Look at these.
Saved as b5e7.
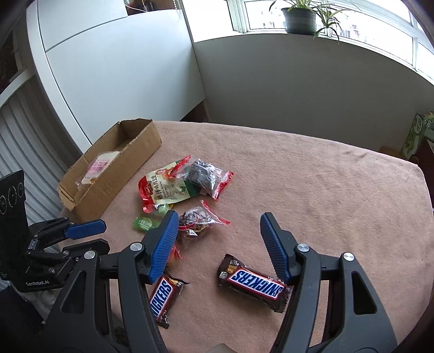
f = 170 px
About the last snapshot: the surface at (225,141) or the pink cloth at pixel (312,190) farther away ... the surface at (225,141)
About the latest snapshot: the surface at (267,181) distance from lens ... 24.3 centimeters
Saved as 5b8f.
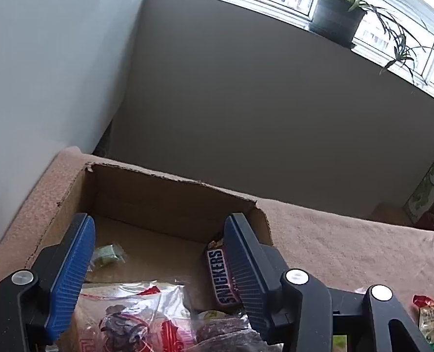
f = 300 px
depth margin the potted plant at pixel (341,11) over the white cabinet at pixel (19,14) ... 48.5 centimeters
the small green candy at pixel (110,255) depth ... 23.1 centimeters
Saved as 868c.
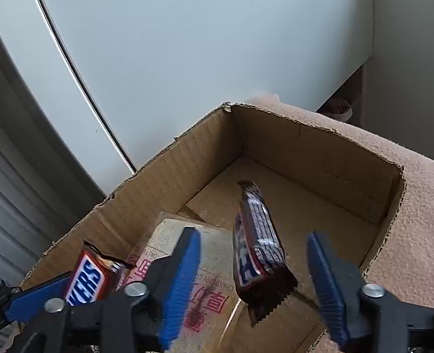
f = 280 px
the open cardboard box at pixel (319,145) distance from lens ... 19.6 centimeters
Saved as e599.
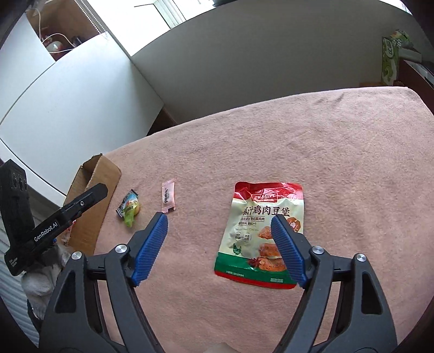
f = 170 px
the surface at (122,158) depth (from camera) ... 35.6 centimeters
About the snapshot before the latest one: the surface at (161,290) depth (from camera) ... 8.0 centimeters
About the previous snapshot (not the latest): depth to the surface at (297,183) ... 23.6 centimeters
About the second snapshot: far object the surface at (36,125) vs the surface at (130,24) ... the surface at (130,24)
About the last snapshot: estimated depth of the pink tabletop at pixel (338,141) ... 15.2 centimeters
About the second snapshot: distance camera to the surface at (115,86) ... 58.8 centimeters
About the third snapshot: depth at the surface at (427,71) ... 48.5 centimeters
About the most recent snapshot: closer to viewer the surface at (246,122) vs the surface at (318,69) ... the surface at (246,122)
